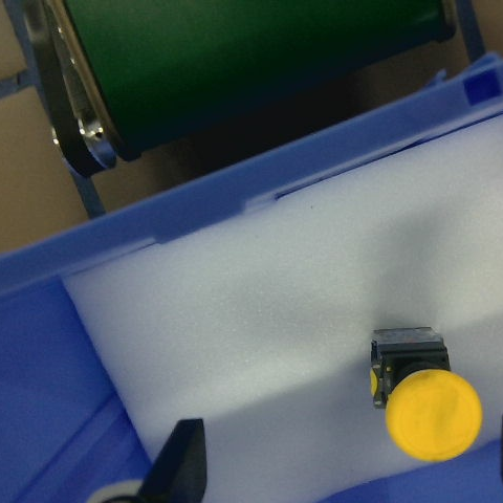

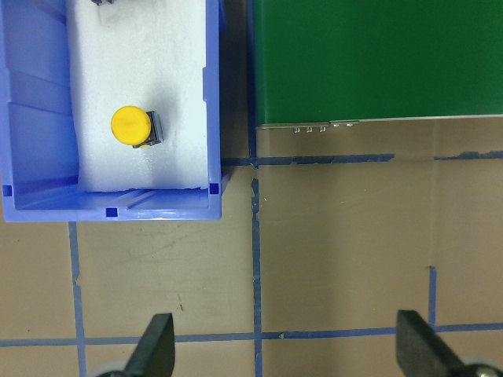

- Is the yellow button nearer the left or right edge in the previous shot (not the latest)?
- Right
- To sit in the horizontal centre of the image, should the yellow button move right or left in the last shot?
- Right
